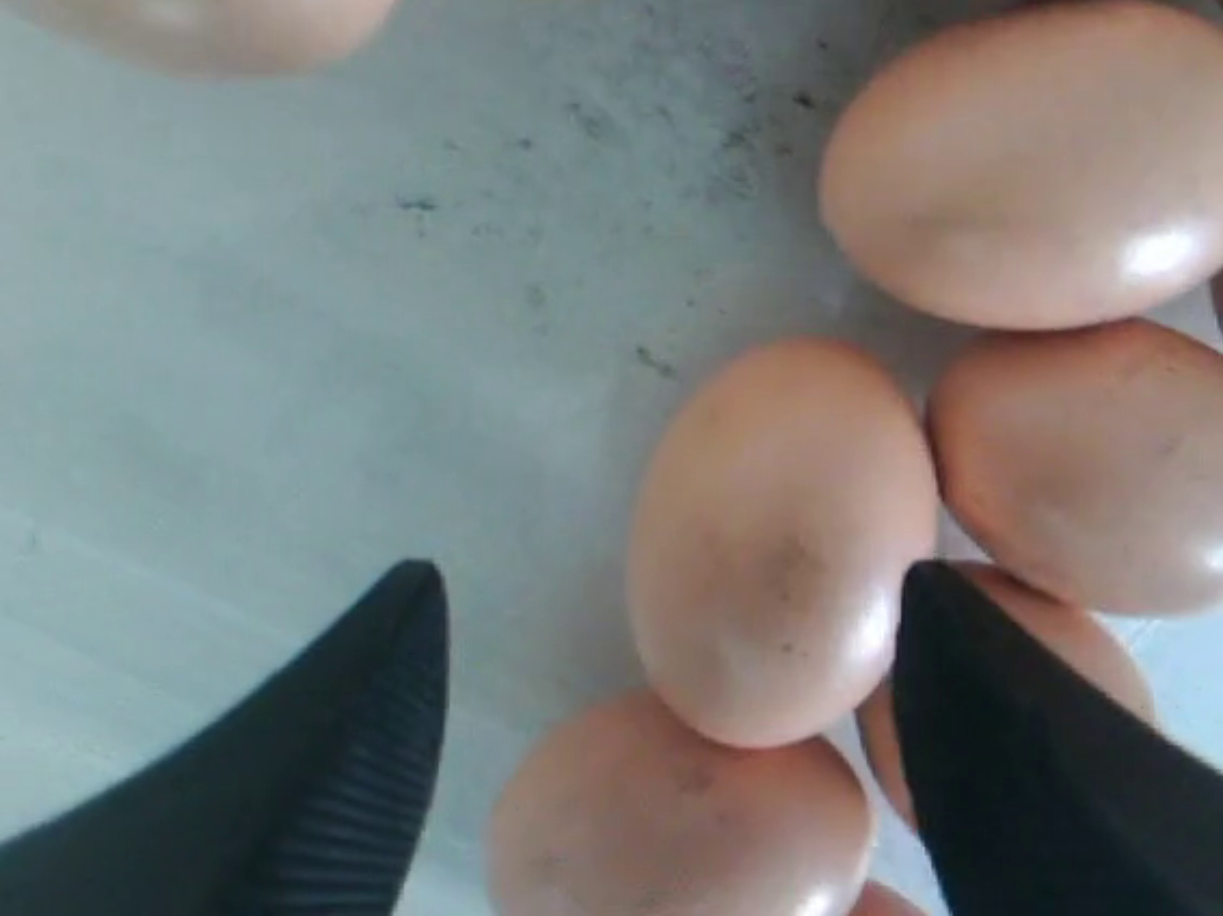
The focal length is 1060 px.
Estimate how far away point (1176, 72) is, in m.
0.121
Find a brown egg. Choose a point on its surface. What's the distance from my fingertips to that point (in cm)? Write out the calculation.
Where the fingertips would meet: at (683, 635), depth: about 12.0 cm
Brown egg: at (785, 517), depth: about 13.6 cm
Ahead = object depth - fingertip depth = 13.6 - 12.0 = 1.6 cm
Right of the fingertips: about 1.3 cm
Down from the fingertips: about -1.1 cm
Distance = sqrt(ahead^2 + right^2 + down^2) = sqrt(1.6^2 + 1.3^2 + (-1.1)^2) = 2.3 cm
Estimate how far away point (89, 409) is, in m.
0.162
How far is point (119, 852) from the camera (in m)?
0.067
